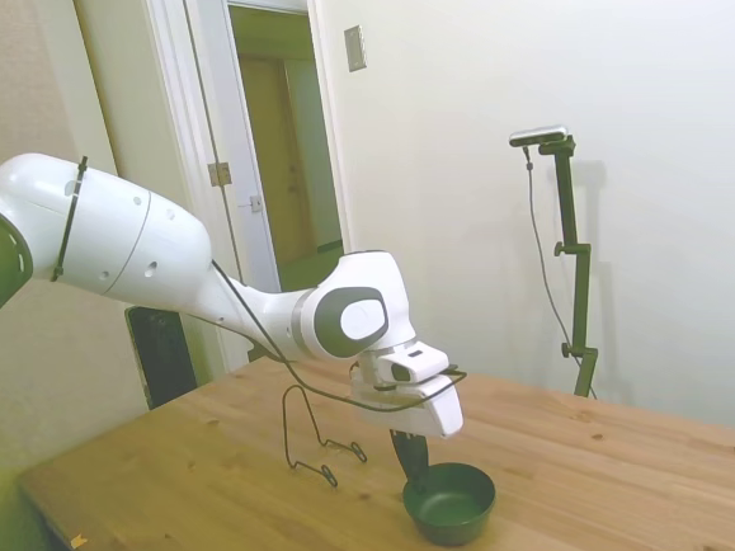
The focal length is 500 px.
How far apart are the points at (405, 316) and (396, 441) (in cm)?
18.5
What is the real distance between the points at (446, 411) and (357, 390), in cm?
17.4
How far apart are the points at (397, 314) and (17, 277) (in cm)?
41.8
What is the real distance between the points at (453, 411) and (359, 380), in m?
0.166
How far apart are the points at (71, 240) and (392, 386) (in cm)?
41.6
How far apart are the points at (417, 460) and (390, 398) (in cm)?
9.2
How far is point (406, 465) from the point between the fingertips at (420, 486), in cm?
3.8
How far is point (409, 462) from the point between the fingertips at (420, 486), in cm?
3.9
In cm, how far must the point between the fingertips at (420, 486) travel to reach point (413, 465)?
4.1
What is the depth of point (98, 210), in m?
0.419
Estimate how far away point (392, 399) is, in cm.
69.4
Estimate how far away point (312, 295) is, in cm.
60.7
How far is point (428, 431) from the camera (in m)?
0.646
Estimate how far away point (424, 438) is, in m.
0.694
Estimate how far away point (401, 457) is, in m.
0.717
